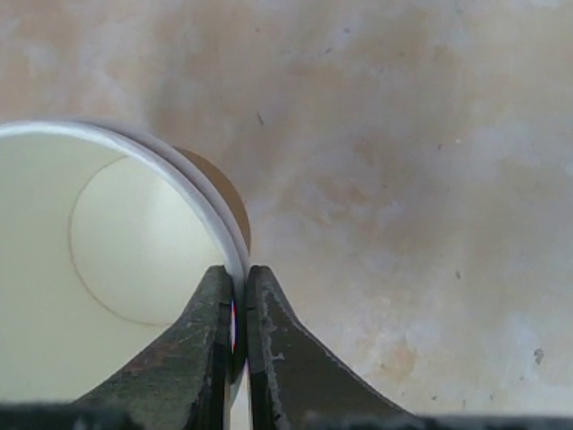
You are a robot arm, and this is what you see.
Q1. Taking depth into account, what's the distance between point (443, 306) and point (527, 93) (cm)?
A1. 9.4 cm

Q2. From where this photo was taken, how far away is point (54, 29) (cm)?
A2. 34.3 cm

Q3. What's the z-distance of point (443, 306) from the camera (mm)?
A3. 279 mm

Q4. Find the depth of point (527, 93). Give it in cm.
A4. 26.3 cm

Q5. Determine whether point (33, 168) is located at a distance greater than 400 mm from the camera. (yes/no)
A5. no

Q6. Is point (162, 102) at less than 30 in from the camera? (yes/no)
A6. yes

